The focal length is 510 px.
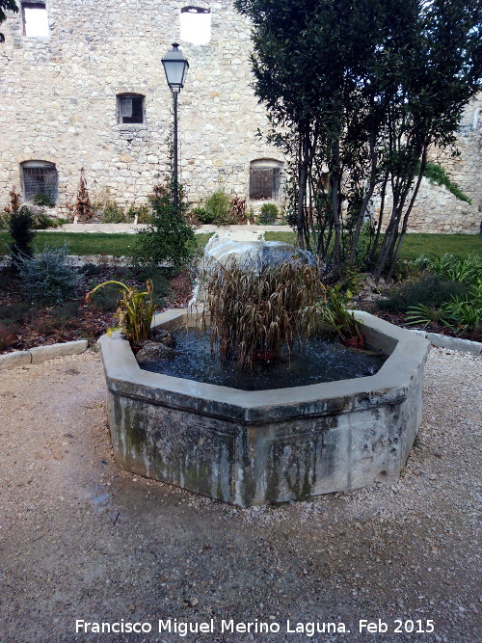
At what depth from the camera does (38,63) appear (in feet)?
49.0

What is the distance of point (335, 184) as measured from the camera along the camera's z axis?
6410 millimetres

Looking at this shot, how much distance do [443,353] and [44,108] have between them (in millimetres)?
14287

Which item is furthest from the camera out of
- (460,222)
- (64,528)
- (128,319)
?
(460,222)

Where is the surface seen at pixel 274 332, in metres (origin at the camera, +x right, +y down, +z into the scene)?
(0.21, 0.07, 3.29)

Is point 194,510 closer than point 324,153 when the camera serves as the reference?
Yes

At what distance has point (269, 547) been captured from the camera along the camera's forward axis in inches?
94.2

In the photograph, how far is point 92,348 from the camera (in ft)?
17.4

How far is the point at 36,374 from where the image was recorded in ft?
15.0

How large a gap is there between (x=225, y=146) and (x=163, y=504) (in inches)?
563

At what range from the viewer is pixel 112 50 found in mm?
14984

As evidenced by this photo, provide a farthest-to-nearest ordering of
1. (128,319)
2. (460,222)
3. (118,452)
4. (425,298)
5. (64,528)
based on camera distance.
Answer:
(460,222)
(425,298)
(128,319)
(118,452)
(64,528)

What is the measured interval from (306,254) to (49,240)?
790cm

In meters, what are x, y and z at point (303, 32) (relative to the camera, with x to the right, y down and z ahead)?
(0.66, -3.06, 5.39)

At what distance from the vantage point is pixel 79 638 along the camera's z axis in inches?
75.0

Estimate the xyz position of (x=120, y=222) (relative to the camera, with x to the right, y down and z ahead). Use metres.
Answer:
(-3.55, -2.94, 15.09)

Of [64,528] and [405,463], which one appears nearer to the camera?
[64,528]

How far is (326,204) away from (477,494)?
482 cm

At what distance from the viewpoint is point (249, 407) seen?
8.05 ft

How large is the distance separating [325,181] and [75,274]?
360 cm

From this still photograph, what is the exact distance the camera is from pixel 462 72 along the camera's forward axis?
5582 millimetres

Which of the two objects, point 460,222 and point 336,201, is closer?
point 336,201

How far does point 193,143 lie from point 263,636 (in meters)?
15.1
